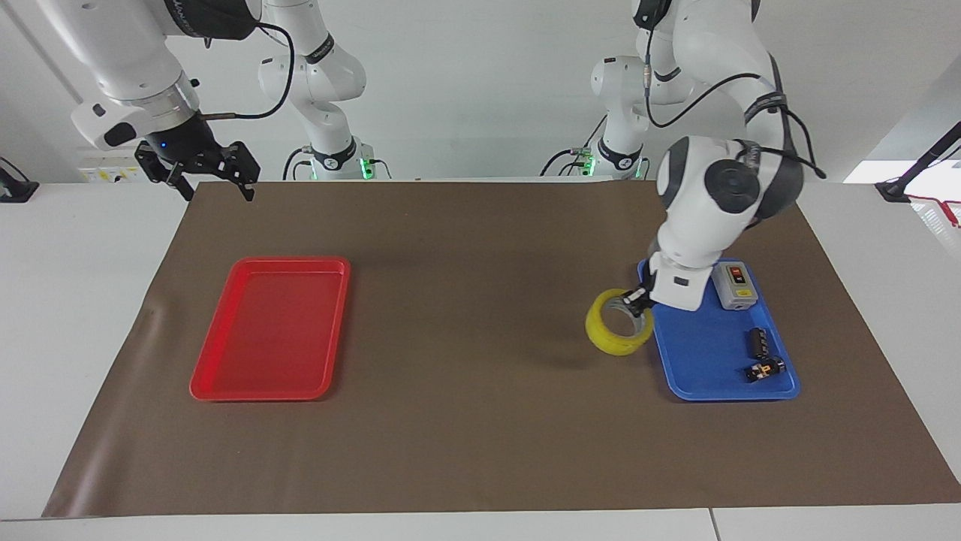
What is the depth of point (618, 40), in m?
1.58
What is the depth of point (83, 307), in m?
0.99
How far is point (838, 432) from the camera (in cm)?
87.8
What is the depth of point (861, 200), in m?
1.25
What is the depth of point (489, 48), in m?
1.59
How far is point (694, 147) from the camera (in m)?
0.62
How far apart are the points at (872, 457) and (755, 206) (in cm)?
65.5
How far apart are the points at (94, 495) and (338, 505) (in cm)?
41.2
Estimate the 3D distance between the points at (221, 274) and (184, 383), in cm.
26.4
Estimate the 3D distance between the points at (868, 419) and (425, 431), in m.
0.86
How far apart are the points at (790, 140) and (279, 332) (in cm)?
96.3
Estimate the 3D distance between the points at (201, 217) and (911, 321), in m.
1.68
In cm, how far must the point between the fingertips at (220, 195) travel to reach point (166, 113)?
19.4
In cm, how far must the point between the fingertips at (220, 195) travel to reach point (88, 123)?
20.8
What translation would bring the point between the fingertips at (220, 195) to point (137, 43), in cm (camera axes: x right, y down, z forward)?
4.9, -11.7, -24.0
